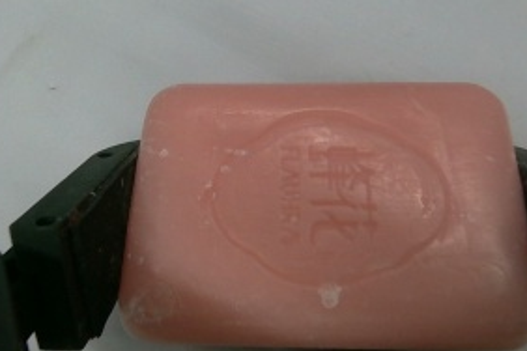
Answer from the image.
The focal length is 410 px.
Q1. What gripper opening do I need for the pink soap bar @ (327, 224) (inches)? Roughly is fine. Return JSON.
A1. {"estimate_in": 2}

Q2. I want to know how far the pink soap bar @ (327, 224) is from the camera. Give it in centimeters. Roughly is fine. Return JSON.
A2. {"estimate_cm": 7}

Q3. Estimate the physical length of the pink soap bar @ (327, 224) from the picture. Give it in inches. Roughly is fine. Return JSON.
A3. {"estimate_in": 3}

